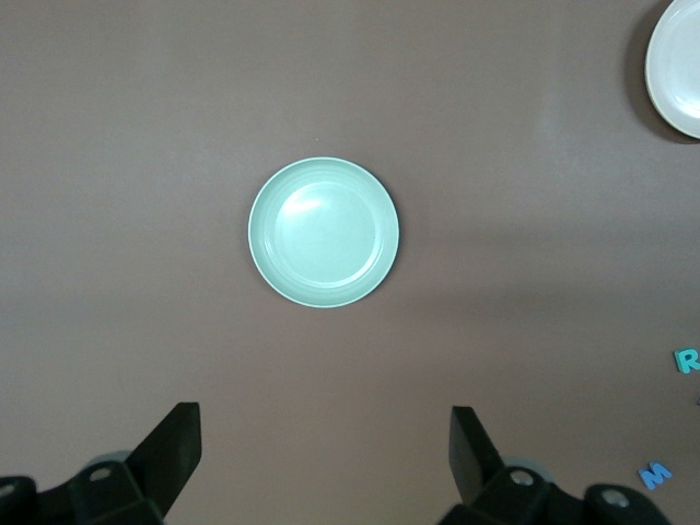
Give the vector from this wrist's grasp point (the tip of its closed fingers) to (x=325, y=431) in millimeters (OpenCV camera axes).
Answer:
(-32, 183, 468)

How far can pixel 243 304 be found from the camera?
605 mm

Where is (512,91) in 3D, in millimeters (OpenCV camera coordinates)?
(209, -231, 554)

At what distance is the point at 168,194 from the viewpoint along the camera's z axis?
0.583 m

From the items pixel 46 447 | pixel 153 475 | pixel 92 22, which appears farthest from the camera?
pixel 46 447

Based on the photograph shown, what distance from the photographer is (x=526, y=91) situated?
1.816ft

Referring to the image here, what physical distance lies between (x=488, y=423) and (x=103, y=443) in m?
0.583

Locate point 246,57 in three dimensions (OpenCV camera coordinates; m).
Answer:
(-0.141, -0.276, 0.555)

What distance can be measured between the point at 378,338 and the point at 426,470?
22.1 cm

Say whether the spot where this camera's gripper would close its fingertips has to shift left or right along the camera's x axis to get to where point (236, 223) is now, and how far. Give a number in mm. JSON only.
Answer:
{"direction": "left", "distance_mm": 151}

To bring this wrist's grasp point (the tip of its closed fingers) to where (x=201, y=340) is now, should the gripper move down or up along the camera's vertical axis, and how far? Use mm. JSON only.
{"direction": "down", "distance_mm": 44}

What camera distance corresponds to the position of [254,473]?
2.114 ft

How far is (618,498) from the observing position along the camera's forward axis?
0.096 meters

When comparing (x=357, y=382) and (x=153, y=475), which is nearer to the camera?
(x=153, y=475)

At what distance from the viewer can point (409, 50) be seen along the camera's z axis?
549 mm

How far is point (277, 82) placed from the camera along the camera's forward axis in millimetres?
559

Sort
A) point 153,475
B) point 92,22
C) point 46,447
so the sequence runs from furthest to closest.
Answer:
point 46,447
point 92,22
point 153,475

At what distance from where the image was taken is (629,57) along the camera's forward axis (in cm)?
54.5

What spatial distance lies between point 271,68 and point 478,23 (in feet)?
0.900

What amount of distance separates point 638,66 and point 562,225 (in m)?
0.223

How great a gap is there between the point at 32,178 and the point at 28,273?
0.445ft

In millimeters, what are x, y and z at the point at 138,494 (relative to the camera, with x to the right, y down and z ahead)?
(-49, 52, 96)

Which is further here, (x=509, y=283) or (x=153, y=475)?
(x=509, y=283)

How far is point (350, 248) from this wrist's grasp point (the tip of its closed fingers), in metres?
0.429

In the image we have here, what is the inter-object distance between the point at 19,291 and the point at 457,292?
631mm

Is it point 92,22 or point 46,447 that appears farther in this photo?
point 46,447

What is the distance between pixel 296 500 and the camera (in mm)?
650
